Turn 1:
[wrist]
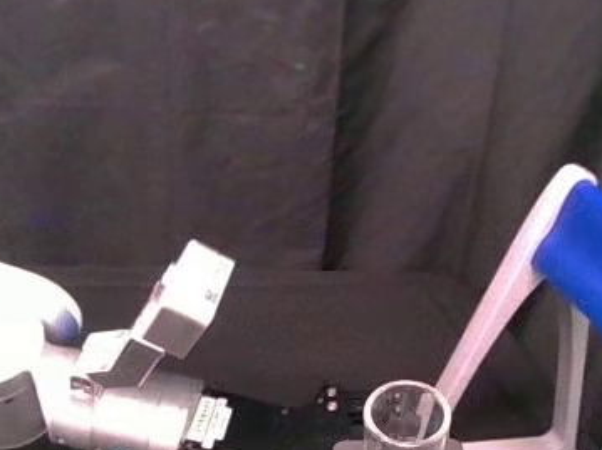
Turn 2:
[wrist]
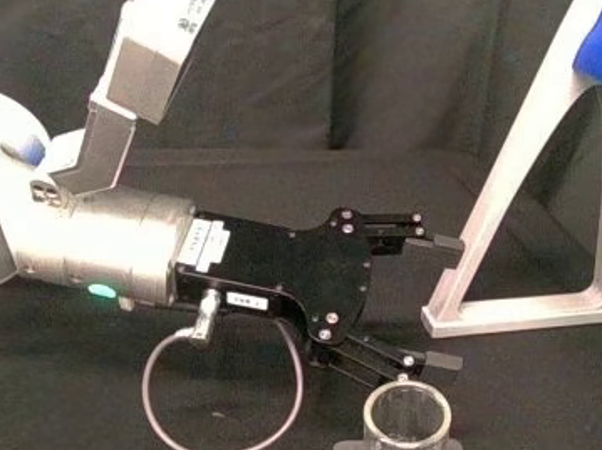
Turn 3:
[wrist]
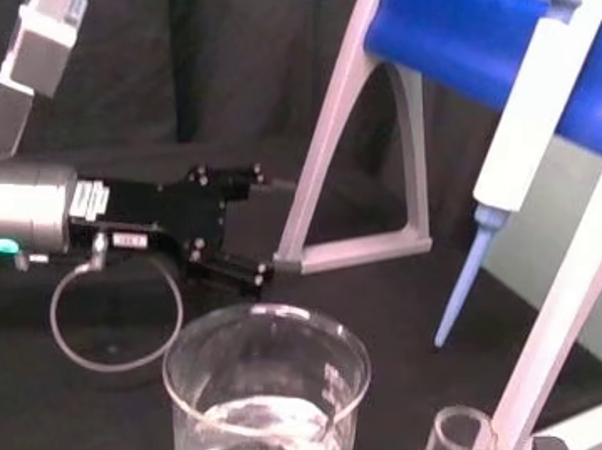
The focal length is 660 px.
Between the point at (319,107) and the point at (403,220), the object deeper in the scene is the point at (319,107).
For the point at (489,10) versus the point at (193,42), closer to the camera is the point at (489,10).
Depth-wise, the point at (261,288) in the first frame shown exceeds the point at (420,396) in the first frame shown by 66 centimetres.
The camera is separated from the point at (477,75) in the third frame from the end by 77 centimetres.
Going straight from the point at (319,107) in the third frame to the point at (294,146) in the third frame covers 7 centimetres.
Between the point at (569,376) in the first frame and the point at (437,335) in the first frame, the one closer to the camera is the point at (569,376) in the first frame.
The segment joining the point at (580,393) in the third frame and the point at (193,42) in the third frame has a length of 62 centimetres.
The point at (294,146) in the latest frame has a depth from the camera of 92 centimetres.
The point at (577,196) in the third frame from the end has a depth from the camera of 44 centimetres.
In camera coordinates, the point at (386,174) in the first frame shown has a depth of 82 centimetres.
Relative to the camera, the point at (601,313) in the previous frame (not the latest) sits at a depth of 51 centimetres.
